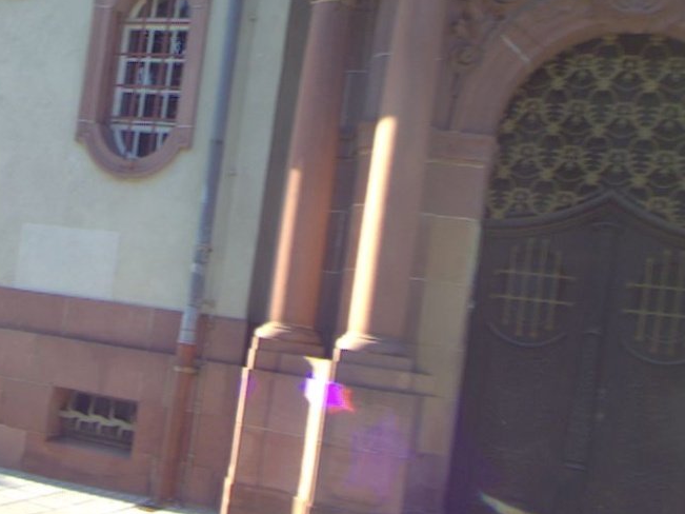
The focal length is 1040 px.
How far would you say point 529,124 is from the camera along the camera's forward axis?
325 inches

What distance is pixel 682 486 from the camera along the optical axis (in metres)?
7.78

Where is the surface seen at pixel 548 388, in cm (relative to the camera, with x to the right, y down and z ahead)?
(144, 93, 803)

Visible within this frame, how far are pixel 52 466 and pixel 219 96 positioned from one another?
322 centimetres

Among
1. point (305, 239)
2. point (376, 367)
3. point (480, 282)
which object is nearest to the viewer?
point (376, 367)

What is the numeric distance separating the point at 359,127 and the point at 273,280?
1.23 m

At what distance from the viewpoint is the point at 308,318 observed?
7.74 meters

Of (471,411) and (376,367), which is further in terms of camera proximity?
(471,411)

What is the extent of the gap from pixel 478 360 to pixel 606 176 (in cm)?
155

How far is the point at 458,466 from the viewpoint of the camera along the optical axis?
319 inches

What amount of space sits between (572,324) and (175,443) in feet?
9.96

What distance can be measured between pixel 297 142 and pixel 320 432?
2079 millimetres

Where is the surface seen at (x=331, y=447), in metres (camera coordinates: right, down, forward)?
(-0.08, 1.21, 7.00)

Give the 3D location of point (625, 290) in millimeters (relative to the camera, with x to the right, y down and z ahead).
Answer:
(1935, 241, 8038)

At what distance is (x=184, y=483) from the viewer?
8.07 metres

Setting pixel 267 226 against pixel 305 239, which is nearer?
pixel 305 239

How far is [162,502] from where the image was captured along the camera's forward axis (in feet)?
25.9

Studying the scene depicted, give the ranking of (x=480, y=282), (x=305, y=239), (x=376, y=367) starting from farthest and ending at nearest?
(x=480, y=282), (x=305, y=239), (x=376, y=367)

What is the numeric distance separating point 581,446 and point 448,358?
3.60 ft

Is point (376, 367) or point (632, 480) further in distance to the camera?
point (632, 480)

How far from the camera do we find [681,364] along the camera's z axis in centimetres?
786

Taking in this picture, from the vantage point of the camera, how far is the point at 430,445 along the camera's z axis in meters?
7.74

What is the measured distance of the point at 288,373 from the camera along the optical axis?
24.8 ft
